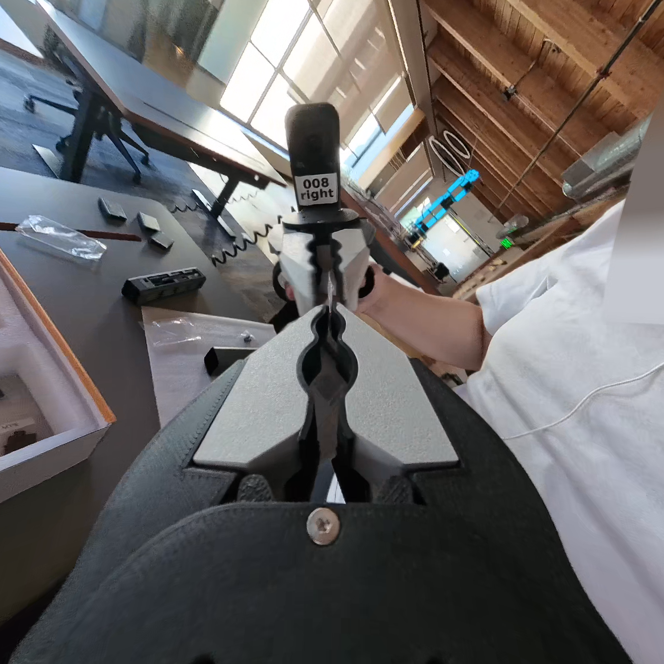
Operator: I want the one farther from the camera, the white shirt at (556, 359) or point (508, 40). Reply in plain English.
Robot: Point (508, 40).
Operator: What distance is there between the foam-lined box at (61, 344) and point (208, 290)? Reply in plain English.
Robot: Best guess: 38.4cm.
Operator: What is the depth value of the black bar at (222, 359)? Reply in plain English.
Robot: Looks like 51.1cm.
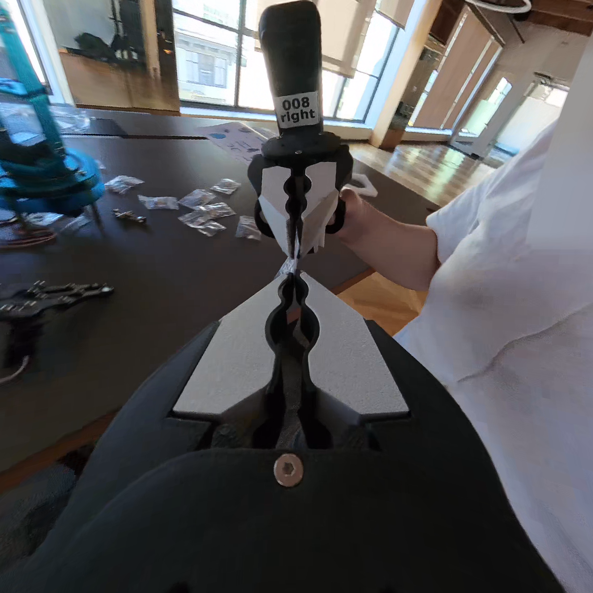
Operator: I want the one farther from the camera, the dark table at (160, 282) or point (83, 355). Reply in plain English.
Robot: The dark table at (160, 282).
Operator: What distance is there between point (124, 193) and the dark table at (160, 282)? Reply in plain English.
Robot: Best guess: 22.4cm.
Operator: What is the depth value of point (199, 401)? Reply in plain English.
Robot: Looks like 6.8cm.
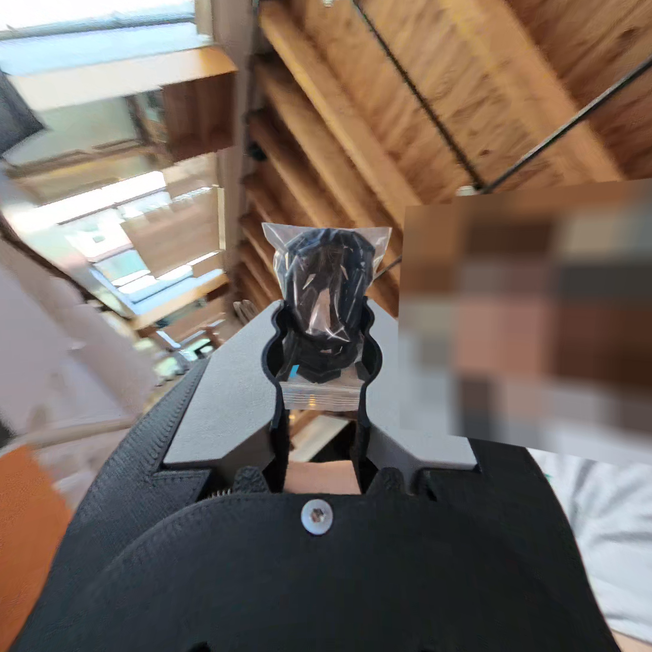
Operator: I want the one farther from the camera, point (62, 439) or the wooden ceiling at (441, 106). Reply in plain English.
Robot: The wooden ceiling at (441, 106).
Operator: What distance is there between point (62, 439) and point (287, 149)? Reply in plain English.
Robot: Best guess: 440.1cm.
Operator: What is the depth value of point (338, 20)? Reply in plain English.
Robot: Looks like 246.1cm.
